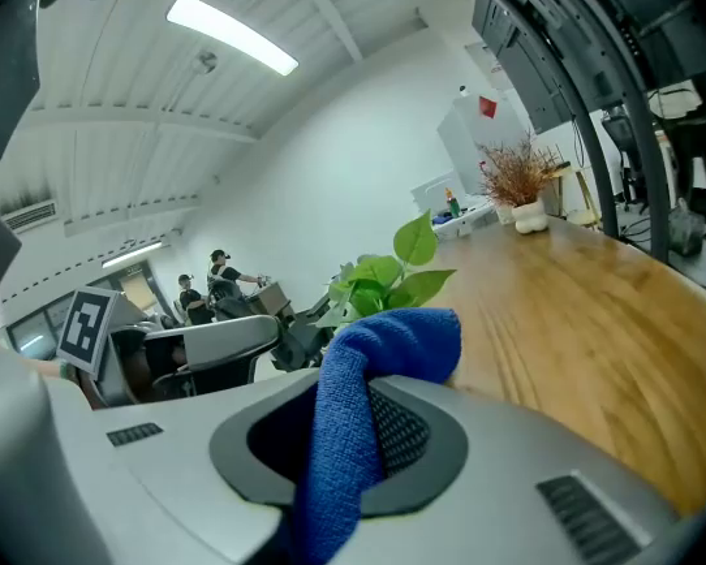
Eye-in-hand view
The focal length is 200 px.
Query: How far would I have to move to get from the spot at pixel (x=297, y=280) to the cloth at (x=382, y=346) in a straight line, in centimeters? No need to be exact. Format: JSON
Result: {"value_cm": 267}
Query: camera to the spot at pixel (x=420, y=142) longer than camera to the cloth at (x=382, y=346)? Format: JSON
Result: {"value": true}
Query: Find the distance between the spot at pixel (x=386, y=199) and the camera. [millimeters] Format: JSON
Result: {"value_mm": 1955}
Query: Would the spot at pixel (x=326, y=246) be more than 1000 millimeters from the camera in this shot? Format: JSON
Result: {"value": true}
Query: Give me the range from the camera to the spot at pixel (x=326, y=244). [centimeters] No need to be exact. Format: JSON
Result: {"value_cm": 234}
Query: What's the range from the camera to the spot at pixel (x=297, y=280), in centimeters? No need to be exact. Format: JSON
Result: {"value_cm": 266}
